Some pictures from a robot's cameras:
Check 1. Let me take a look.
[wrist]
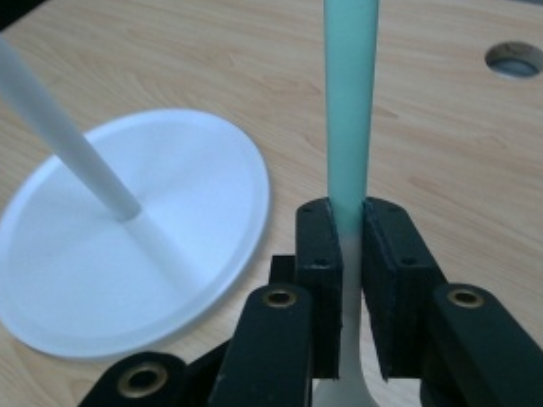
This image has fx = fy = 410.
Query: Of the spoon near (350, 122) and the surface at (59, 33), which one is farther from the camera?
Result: The surface at (59, 33)
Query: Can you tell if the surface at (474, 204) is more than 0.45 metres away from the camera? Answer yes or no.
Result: No
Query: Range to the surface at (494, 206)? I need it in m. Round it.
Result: Roughly 0.26 metres
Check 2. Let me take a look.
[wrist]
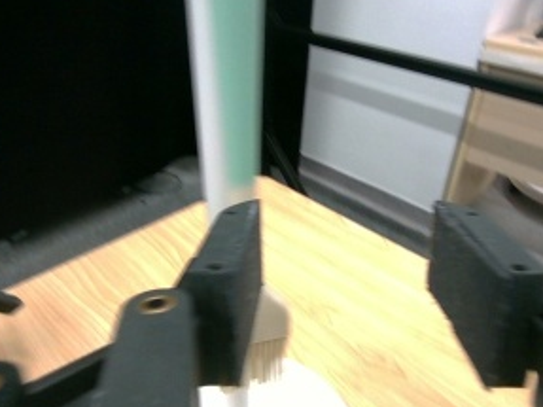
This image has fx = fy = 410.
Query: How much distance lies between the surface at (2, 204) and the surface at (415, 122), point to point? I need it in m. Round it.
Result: Roughly 1.44 metres
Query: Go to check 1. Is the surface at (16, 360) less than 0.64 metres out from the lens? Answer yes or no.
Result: Yes
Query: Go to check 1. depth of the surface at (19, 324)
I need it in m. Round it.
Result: Roughly 0.27 metres
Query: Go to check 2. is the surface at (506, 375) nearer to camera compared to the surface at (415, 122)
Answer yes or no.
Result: Yes
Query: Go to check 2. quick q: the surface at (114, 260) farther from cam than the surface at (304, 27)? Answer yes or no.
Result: No
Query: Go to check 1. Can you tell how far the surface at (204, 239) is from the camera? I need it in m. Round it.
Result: Roughly 0.28 metres
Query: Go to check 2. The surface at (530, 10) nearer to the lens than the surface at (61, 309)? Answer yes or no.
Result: No
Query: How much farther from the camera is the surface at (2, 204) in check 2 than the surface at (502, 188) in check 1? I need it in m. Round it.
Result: 1.16 metres
